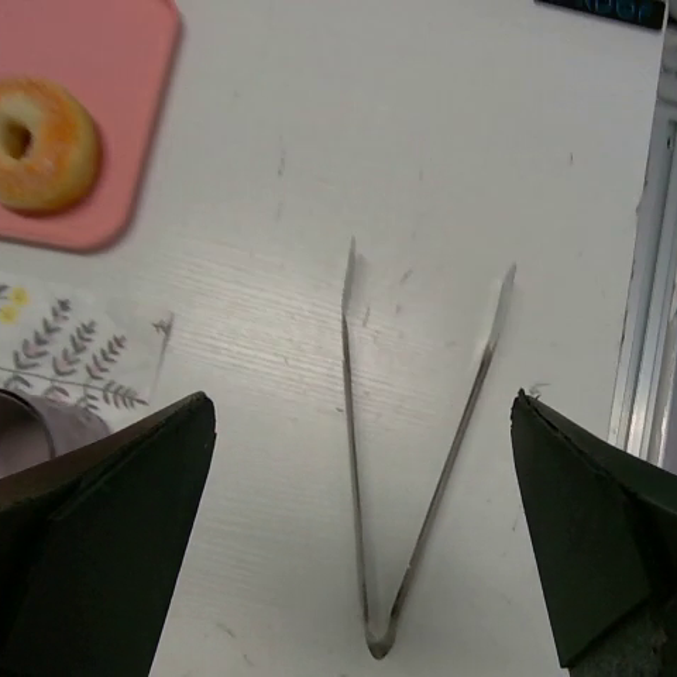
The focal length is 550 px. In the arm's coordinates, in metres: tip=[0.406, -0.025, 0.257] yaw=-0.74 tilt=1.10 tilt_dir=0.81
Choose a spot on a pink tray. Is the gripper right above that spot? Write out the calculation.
Pink tray: at (107, 50)
Going straight down, the gripper lands at: (360, 443)
Error right in the image ≈ -0.201 m
Error up in the image ≈ 0.294 m
Image right, in the arm's axes = (cos(yaw), sin(yaw)) = (cos(-0.74), sin(-0.74)) = (0.738, -0.674)
Image up, in the arm's axes = (-sin(yaw), cos(yaw)) = (0.674, 0.738)
Move = error right · image right + error up · image up = -0.201 · (0.738, -0.674) + 0.294 · (0.674, 0.738) = (0.050, 0.352) m
Goal = tip + move = (0.406, -0.025) + (0.050, 0.352) = (0.456, 0.327) m
Distance to move = √(0.050² + 0.352²) = 0.356 m
Lined up (within 0.02 m)? 0.356 ≥ 0.02, so no
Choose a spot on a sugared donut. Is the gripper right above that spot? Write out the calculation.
Sugared donut: at (33, 137)
Going straight down, the gripper lands at: (360, 443)
Error right in the image ≈ -0.229 m
Error up in the image ≈ 0.201 m
Image right, in the arm's axes = (cos(yaw), sin(yaw)) = (cos(-0.74), sin(-0.74)) = (0.738, -0.674)
Image up, in the arm's axes = (-sin(yaw), cos(yaw)) = (0.674, 0.738)
Move = error right · image right + error up · image up = -0.229 · (0.738, -0.674) + 0.201 · (0.674, 0.738) = (-0.034, 0.303) m
Goal = tip + move = (0.406, -0.025) + (-0.034, 0.303) = (0.372, 0.278) m
Distance to move = √((-0.034)² + 0.303²) = 0.305 m
Lined up (within 0.02 m)? 0.305 ≥ 0.02, so no
